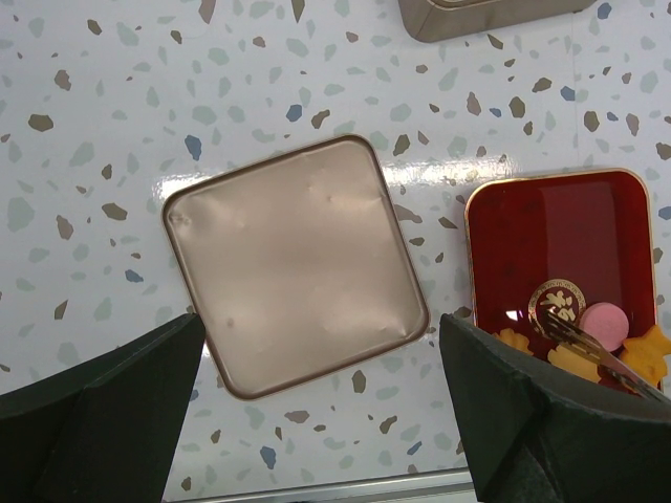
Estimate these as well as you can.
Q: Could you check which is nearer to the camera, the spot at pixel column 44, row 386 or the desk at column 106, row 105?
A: The spot at pixel column 44, row 386.
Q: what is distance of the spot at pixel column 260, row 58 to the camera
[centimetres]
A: 34.1 centimetres.
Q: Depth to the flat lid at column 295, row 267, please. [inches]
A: 13.7 inches.
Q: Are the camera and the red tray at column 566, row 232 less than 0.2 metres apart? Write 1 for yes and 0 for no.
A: 0
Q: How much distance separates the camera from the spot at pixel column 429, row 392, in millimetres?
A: 365 millimetres.
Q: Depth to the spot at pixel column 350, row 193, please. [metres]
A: 0.350 metres.
